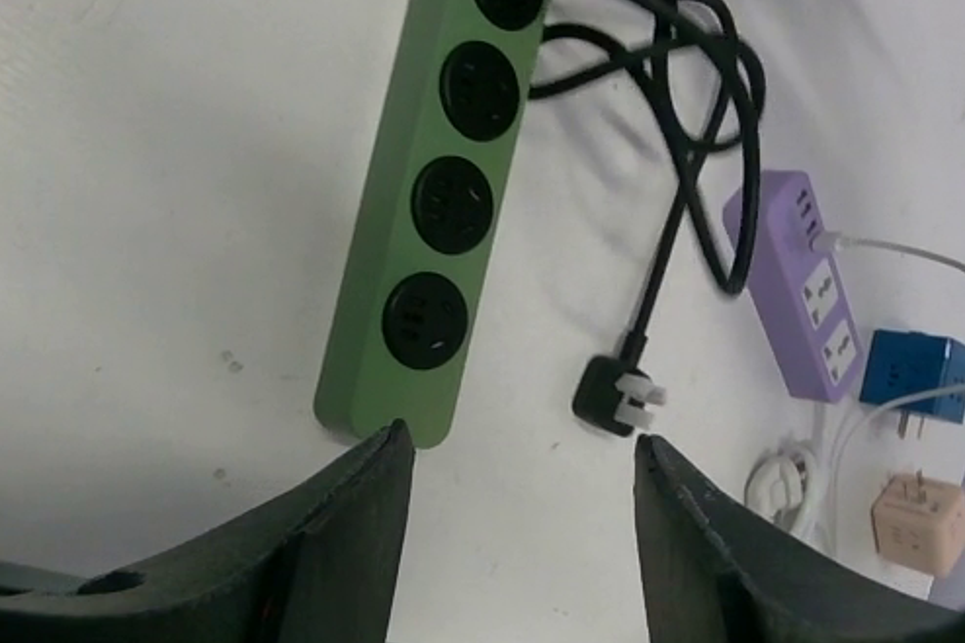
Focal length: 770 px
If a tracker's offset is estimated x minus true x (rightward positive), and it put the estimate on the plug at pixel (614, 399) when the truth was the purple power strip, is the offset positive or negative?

negative

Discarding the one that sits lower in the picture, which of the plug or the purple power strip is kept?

the purple power strip

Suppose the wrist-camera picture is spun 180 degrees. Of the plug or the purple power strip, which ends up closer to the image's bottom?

the purple power strip

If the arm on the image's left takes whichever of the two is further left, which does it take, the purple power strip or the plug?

the plug

